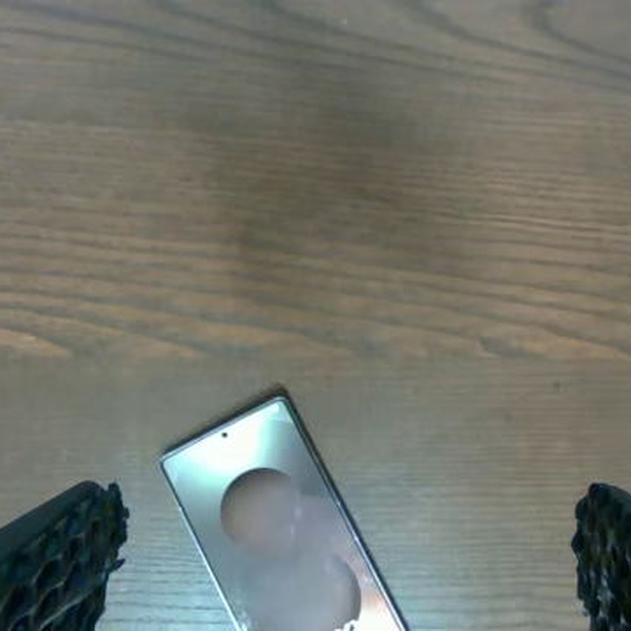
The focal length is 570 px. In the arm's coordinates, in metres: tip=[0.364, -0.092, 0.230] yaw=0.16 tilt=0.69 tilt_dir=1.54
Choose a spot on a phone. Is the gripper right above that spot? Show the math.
Phone: at (274, 533)
Spot straight below the gripper: (286, 463)
Error right in the picture: about -0.005 m
Error up in the picture: about -0.038 m
Picture right, in the arm's axes = (cos(yaw), sin(yaw)) = (cos(0.16), sin(0.16)) = (0.987, 0.159)
Picture up, in the arm's axes = (-sin(yaw), cos(yaw)) = (-0.159, 0.987)
Move = error right * picture right + error up * picture up = -0.005 * (0.987, 0.159) + (-0.038) * (-0.159, 0.987) = (0.001, -0.038) m
Target = tip + move = (0.364, -0.092) + (0.001, -0.038) = (0.365, -0.130) m
Distance to move = sqrt(0.001^2 + (-0.038)^2) = 0.038 m
Lined up (within 0.02 m)? 0.038 >= 0.02, so no
